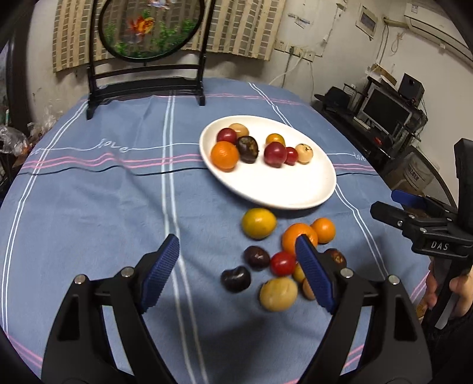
If the monitor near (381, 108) and the yellow fruit near (258, 221) were both pushed rightward across the camera's view, which of the yellow fruit near (258, 221) or the monitor would be in the lead?
The monitor

If the yellow fruit near (258, 221) and the monitor are sorted by x with reverse=False, which ends up last, the monitor or the yellow fruit near (258, 221)?
The monitor

Which statement about distance from the camera is false: the monitor is nearer or the yellow fruit near (258, 221) is nearer?
The monitor is nearer

